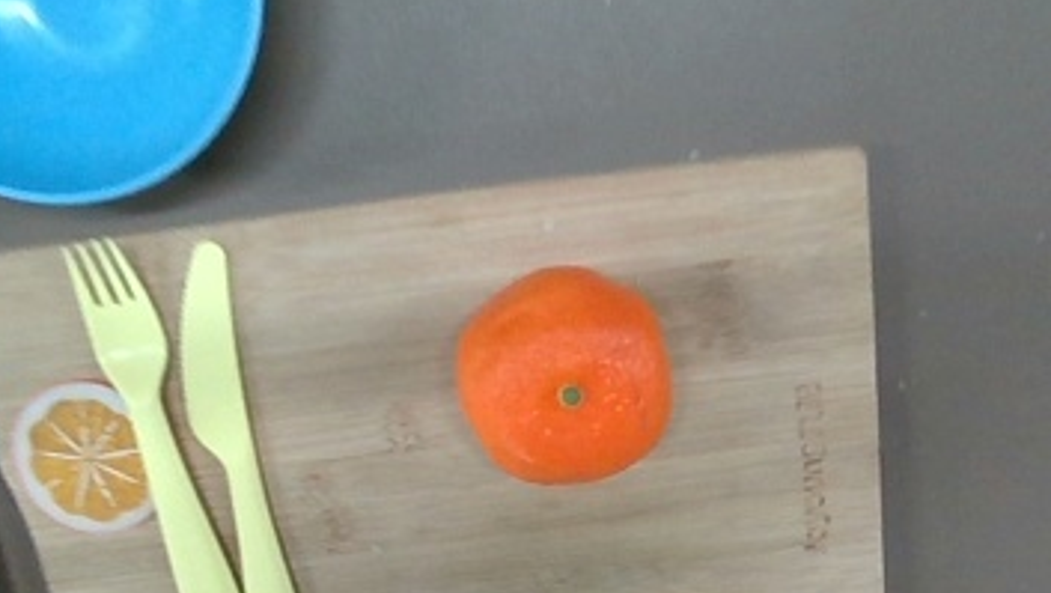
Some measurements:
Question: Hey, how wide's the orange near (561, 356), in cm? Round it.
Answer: 7 centimetres

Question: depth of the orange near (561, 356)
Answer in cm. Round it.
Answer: 37 centimetres

